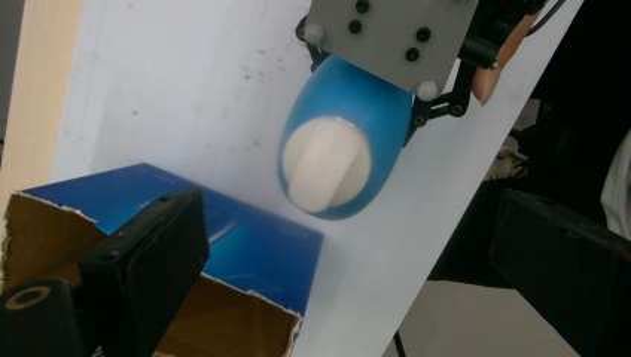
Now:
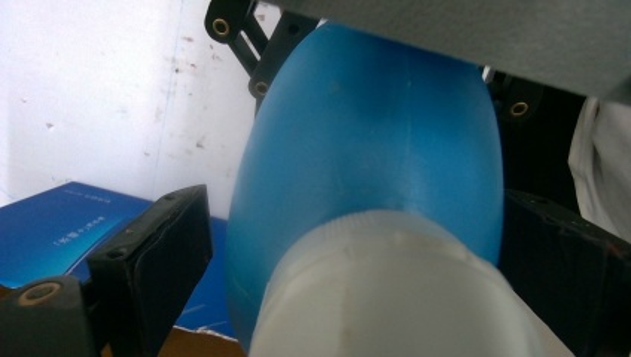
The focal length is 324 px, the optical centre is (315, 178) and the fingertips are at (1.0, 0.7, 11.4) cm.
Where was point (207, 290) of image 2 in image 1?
[255, 261]
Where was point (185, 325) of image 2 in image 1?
[237, 285]
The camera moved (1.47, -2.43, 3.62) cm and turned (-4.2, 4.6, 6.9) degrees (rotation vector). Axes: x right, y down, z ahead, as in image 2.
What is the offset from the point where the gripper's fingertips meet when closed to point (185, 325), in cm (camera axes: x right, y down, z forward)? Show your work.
Match in image 1: (237, 285)
Lens distortion: small
With the camera's turn undone = (237, 285) rotated by (4.2, -4.6, -6.9) degrees = (223, 271)
Disparity in y = 271 − 325 = -54 px
Pixels from centre = 271 − 178 = 93 px
Depth = (focal length × move down − pixels from centre × move ahead) ÷ disparity = (324 × (-2.43) − 93 × 3.62) ÷ (-54) = (-787.32 − 336.66) ÷ (-54) = -1123.98 ÷ (-54) = 20.8 cm
Right of the camera = (x − centre x) × depth ÷ focal length = (185 − 315) × 20.8 ÷ 324 = -8.3 cm
Down from the camera = (y − centre y) × depth ÷ focal length = (325 − 178) × 20.8 ÷ 324 = 9.4 cm
Offset = (right, down, depth) − fingertips = (-8.3, 9.4, 20.8) − (1.0, 0.7, 11.4) = (-9.3, 8.7, 9.4) cm
Between the fingers? no
